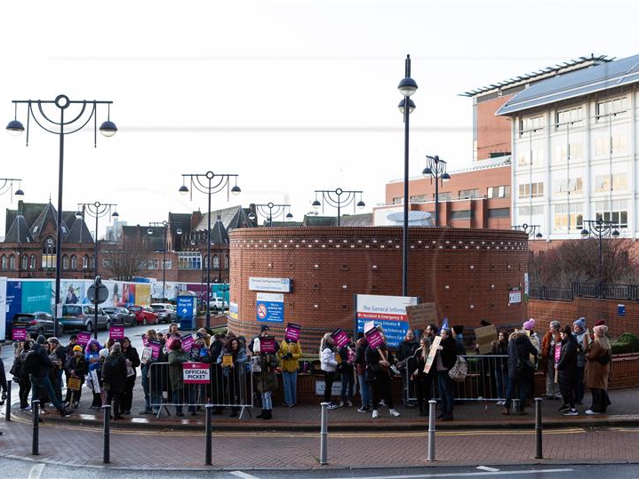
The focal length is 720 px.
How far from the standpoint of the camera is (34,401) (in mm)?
11837

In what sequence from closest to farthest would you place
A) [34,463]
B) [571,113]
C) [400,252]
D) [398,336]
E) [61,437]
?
[34,463]
[61,437]
[398,336]
[400,252]
[571,113]

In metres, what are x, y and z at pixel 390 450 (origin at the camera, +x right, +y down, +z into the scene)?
(1.12, 3.33, 11.30)

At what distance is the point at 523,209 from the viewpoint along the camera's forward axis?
67245 millimetres

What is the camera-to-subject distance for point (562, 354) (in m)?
13.5

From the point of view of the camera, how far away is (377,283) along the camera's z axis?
71.2 ft

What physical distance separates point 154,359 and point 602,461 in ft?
28.8

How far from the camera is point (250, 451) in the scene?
448 inches

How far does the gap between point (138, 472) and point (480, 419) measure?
627 centimetres

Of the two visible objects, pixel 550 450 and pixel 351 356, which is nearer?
pixel 550 450

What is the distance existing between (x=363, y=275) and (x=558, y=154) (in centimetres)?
4688

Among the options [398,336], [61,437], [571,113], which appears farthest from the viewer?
[571,113]

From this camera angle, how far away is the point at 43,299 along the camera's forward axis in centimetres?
4020

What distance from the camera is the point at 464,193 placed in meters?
75.6

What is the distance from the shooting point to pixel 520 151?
67933 millimetres

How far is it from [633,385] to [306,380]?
809 cm

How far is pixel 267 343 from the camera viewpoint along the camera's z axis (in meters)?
13.8

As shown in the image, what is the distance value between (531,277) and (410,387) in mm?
32831

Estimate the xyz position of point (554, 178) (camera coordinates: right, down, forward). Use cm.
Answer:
(2095, -547, 6380)

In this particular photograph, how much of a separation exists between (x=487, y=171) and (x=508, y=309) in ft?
167

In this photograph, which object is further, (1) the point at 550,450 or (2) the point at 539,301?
(2) the point at 539,301

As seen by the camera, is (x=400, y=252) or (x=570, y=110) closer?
(x=400, y=252)

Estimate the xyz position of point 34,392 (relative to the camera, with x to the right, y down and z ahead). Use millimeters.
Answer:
(-5584, 2993, 14054)
